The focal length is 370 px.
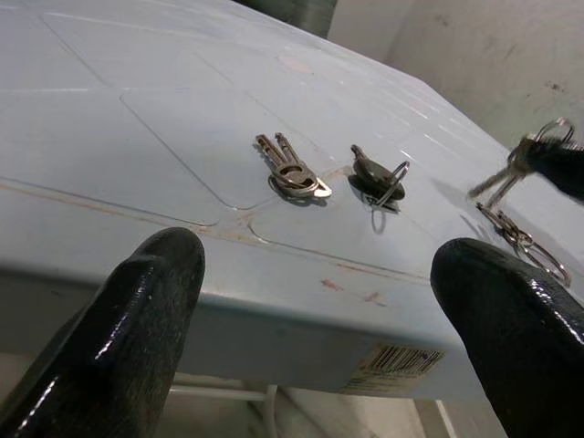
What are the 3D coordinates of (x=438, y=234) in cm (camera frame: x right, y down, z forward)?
(8.2, 0.9, 21.6)

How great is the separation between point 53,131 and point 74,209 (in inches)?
2.02

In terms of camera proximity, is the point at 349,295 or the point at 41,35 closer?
the point at 349,295

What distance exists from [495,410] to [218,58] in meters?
0.336

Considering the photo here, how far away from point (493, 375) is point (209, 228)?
0.331 feet

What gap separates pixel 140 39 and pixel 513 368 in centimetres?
32.8

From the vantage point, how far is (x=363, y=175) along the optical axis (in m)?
0.224

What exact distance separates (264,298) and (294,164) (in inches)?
3.74

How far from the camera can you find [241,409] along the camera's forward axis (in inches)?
32.72

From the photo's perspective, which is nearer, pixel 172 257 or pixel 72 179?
pixel 172 257

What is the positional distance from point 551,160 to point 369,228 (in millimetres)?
129

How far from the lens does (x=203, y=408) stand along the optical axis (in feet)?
2.637

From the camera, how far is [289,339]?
0.126m

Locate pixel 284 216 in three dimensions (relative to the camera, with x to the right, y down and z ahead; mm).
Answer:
(-6, -1, 166)

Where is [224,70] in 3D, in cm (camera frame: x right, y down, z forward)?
(-6.2, -12.6, 31.3)

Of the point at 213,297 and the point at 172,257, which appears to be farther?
the point at 213,297

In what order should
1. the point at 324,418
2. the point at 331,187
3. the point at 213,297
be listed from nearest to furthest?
1. the point at 213,297
2. the point at 331,187
3. the point at 324,418

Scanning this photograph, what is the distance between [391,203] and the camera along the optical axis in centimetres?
22.4

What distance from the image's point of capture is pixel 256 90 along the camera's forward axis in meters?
0.300

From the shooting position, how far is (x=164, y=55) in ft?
0.930

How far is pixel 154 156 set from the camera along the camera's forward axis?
6.46 inches

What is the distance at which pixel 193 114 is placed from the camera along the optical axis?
21.6 cm

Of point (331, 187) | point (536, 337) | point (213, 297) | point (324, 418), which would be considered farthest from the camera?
point (324, 418)
